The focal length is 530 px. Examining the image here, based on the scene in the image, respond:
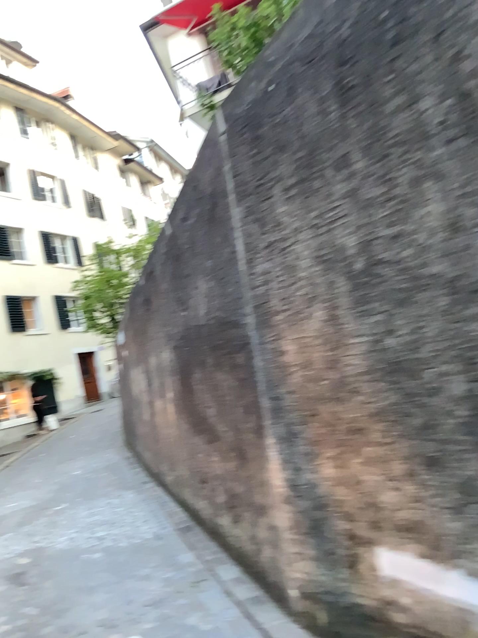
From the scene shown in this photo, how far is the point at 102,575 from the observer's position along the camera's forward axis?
156 inches

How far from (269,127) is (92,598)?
3.22 m

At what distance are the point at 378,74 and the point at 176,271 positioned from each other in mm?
2762

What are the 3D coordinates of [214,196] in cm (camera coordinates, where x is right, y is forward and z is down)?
(-15, 329, -71)

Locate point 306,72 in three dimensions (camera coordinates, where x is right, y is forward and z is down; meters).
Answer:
(0.30, 2.35, -1.06)

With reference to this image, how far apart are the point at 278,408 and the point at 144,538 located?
2.65 meters

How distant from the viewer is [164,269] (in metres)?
4.99

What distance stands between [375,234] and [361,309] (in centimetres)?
30

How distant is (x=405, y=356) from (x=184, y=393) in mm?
2901

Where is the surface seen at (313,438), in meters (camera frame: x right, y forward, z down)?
(0.35, 2.43, 0.58)

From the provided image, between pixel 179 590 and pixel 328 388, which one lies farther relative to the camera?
pixel 179 590

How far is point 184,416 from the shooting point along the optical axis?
4.67 metres

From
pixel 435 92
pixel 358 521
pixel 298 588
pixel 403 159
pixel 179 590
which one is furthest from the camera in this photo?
pixel 179 590

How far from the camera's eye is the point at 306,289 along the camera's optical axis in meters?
2.43

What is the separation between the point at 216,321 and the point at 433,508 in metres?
1.93

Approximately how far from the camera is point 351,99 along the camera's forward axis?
2.11m

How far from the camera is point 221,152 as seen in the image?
310cm

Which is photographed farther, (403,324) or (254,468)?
(254,468)

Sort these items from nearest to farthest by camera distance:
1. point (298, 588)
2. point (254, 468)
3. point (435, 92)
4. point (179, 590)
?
1. point (435, 92)
2. point (298, 588)
3. point (254, 468)
4. point (179, 590)

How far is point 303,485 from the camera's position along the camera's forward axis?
8.25ft

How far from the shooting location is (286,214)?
2531 millimetres

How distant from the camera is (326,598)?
2402 millimetres

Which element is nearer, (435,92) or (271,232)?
(435,92)
